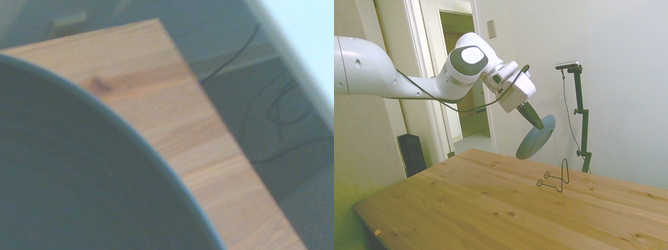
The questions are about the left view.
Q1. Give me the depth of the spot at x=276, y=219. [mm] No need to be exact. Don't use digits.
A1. six hundred twenty millimetres

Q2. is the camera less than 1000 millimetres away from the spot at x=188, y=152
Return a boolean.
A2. true

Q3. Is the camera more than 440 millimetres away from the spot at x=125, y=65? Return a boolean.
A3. true

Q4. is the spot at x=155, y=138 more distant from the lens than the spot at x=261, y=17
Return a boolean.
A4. false

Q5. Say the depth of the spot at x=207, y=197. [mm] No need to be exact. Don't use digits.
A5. five hundred ninety-five millimetres

